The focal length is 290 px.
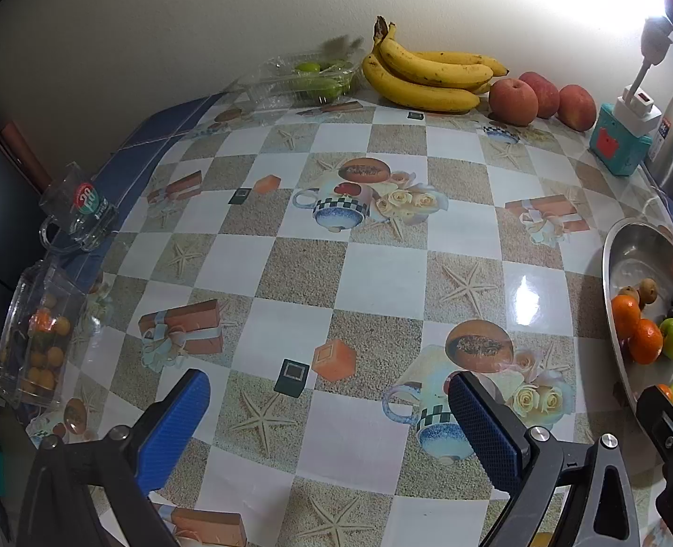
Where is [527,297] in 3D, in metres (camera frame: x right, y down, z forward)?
(0.154, 0.017, 0.194)

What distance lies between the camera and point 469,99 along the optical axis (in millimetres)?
307

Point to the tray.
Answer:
[627, 247]

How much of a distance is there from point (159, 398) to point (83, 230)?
0.933 ft

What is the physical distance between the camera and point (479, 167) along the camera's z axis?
0.27 m

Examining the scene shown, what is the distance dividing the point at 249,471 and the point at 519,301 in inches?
9.32

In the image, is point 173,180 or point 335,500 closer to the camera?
point 335,500

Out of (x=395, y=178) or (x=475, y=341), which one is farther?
(x=395, y=178)

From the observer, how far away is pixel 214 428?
0.17 meters

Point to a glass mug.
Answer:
(79,209)

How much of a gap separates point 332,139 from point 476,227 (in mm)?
196

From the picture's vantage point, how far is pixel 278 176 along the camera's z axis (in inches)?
11.88

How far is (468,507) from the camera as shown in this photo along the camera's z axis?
0.13 metres

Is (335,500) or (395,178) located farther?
(395,178)

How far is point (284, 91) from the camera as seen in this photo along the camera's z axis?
0.39 m

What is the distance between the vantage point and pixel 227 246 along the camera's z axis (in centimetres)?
26.1

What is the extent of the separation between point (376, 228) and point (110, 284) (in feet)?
1.00

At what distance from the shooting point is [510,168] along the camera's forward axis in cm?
26.5

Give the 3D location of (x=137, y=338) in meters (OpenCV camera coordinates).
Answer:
(-0.190, 0.060, 0.222)
